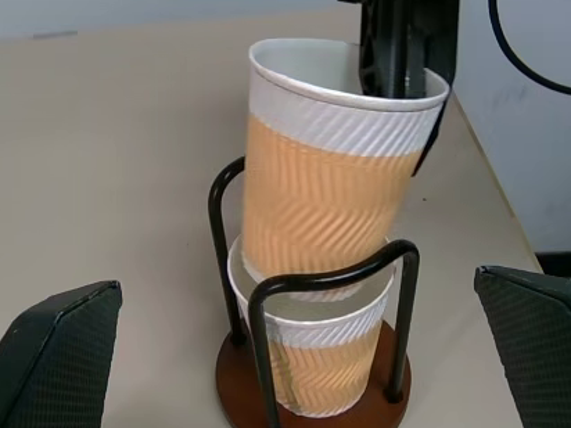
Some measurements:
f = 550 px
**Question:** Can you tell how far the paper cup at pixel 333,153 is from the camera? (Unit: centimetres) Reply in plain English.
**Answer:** The camera is separated from the paper cup at pixel 333,153 by 17.8 cm.

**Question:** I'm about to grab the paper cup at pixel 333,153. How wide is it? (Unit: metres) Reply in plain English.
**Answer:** The real width of the paper cup at pixel 333,153 is roughly 0.059 m.

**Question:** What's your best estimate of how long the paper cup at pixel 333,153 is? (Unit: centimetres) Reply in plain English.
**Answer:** The overall length of the paper cup at pixel 333,153 works out to 9.1 cm.

